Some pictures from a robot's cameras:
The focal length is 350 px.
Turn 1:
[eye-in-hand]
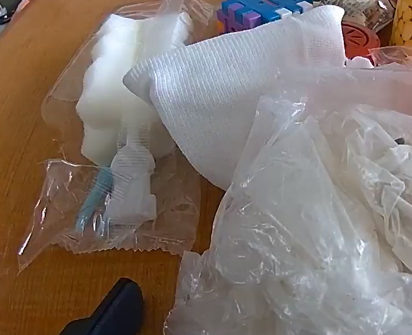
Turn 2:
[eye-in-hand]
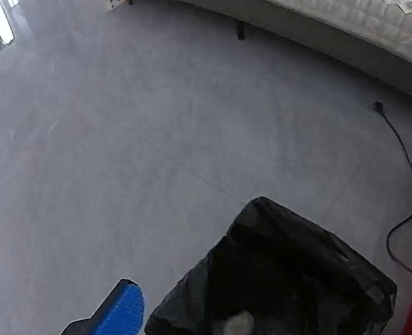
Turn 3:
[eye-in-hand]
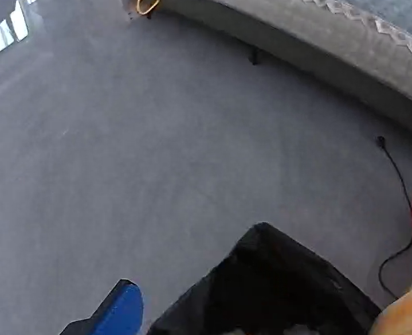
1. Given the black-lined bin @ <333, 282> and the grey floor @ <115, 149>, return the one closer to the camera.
The black-lined bin.
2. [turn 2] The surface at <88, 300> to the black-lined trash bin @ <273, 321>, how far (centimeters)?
45.0 centimeters.
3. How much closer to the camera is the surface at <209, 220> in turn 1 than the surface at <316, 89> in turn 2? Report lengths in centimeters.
95.8 centimeters.
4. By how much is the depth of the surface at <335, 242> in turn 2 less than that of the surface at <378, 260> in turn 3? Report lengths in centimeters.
24.9 centimeters.
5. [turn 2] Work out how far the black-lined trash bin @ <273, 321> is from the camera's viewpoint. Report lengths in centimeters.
66.9 centimeters.
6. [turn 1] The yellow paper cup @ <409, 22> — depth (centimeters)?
13.3 centimeters.
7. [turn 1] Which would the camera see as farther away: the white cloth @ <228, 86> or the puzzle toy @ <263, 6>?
The puzzle toy.
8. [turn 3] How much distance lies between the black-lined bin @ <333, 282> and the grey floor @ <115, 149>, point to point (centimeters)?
79.7 centimeters.
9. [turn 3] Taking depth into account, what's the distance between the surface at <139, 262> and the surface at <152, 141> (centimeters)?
40.8 centimeters.
